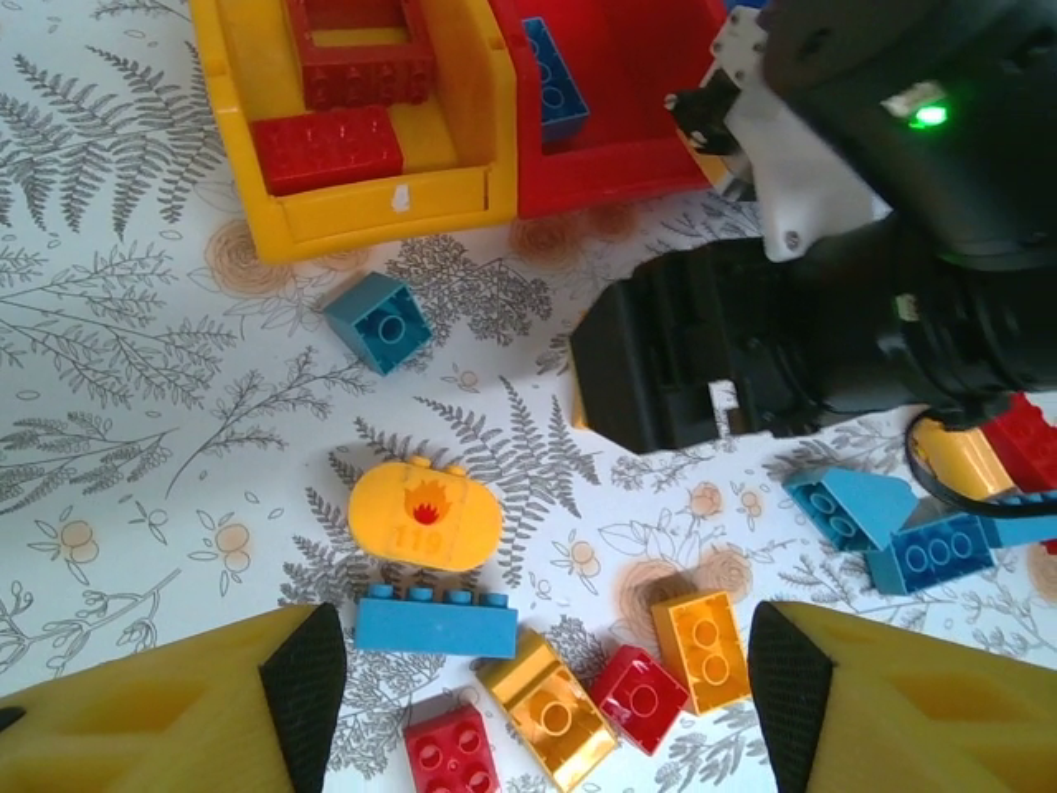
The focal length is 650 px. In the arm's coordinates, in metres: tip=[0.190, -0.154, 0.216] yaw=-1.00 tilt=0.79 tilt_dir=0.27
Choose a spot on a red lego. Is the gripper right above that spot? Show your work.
Red lego: pixel (639, 698)
Spot straight below the gripper: (418, 609)
Offset right in the image: about 0.098 m
Offset up in the image: about -0.039 m
Image right, in the arm's axes = (cos(yaw), sin(yaw)) = (cos(-1.00), sin(-1.00)) = (0.540, -0.841)
Image up, in the arm's axes = (-sin(yaw), cos(yaw)) = (0.841, 0.540)
Move = offset right * image right + offset up * image up = 0.098 * (0.540, -0.841) + (-0.039) * (0.841, 0.540) = (0.020, -0.103) m
Goal = tip + move = (0.190, -0.154) + (0.020, -0.103) = (0.210, -0.257) m
Length of the move = sqrt(0.020^2 + (-0.103)^2) = 0.105 m
Lined up (within 0.02 m)? 0.105 >= 0.02, so no
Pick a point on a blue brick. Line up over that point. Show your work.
Blue brick: pixel (375, 318)
Spot straight below the gripper: (418, 609)
Offset right in the image: about -0.023 m
Offset up in the image: about 0.123 m
Image right, in the arm's axes = (cos(yaw), sin(yaw)) = (cos(-1.00), sin(-1.00)) = (0.540, -0.841)
Image up, in the arm's axes = (-sin(yaw), cos(yaw)) = (0.841, 0.540)
Move = offset right * image right + offset up * image up = -0.023 * (0.540, -0.841) + 0.123 * (0.841, 0.540) = (0.091, 0.086) m
Goal = tip + move = (0.190, -0.154) + (0.091, 0.086) = (0.281, -0.068) m
Length of the move = sqrt(0.091^2 + 0.086^2) = 0.125 m
Lined up to begin with (within 0.02 m)? 0.125 >= 0.02, so no
